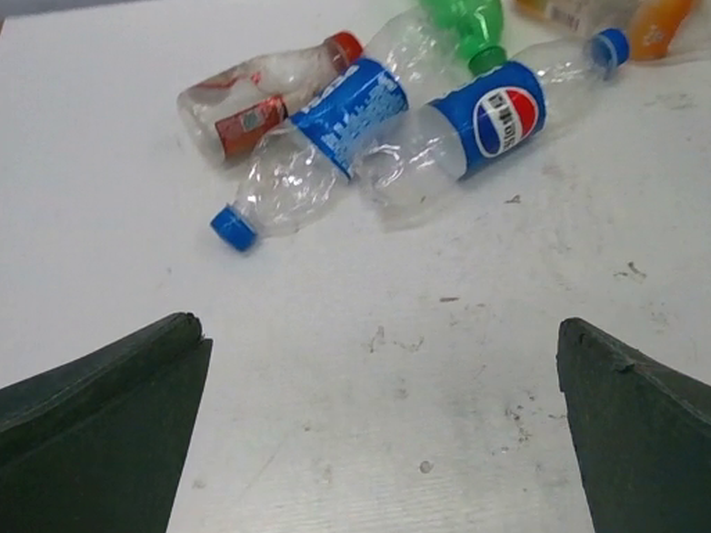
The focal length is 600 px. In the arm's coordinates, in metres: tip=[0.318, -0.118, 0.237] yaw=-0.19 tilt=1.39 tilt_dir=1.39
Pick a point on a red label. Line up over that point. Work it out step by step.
Red label: pixel (240, 128)
Going straight down, the gripper lands at: (414, 479)
Error right in the picture ≈ -0.124 m
Error up in the picture ≈ 0.235 m
Picture right, in the arm's axes = (cos(yaw), sin(yaw)) = (cos(-0.19), sin(-0.19)) = (0.982, -0.189)
Picture up, in the arm's axes = (-sin(yaw), cos(yaw)) = (0.189, 0.982)
Move = error right · picture right + error up · picture up = -0.124 · (0.982, -0.189) + 0.235 · (0.189, 0.982) = (-0.077, 0.254) m
New position = tip + move = (0.318, -0.118) + (-0.077, 0.254) = (0.241, 0.136) m
Distance to move = √((-0.077)² + 0.254²) = 0.265 m
Lined up before moving (within 0.02 m)? 0.265 ≥ 0.02, so no
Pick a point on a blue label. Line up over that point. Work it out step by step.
Blue label: pixel (359, 103)
Going straight down, the gripper lands at: (414, 479)
Error right in the picture ≈ -0.037 m
Error up in the picture ≈ 0.249 m
Picture right, in the arm's axes = (cos(yaw), sin(yaw)) = (cos(-0.19), sin(-0.19)) = (0.982, -0.189)
Picture up, in the arm's axes = (-sin(yaw), cos(yaw)) = (0.189, 0.982)
Move = error right · picture right + error up · picture up = -0.037 · (0.982, -0.189) + 0.249 · (0.189, 0.982) = (0.011, 0.252) m
New position = tip + move = (0.318, -0.118) + (0.011, 0.252) = (0.329, 0.134) m
Distance to move = √(0.011² + 0.252²) = 0.252 m
Lined up before moving (within 0.02 m)? 0.252 ≥ 0.02, so no
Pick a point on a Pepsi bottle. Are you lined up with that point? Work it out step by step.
Pepsi bottle: pixel (534, 93)
Going straight down, the gripper lands at: (414, 479)
Error right in the picture ≈ 0.087 m
Error up in the picture ≈ 0.249 m
Picture right, in the arm's axes = (cos(yaw), sin(yaw)) = (cos(-0.19), sin(-0.19)) = (0.982, -0.189)
Picture up, in the arm's axes = (-sin(yaw), cos(yaw)) = (0.189, 0.982)
Move = error right · picture right + error up · picture up = 0.087 · (0.982, -0.189) + 0.249 · (0.189, 0.982) = (0.132, 0.228) m
New position = tip + move = (0.318, -0.118) + (0.132, 0.228) = (0.450, 0.110) m
Distance to move = √(0.132² + 0.228²) = 0.263 m
Lined up (within 0.02 m)? 0.263 ≥ 0.02, so no
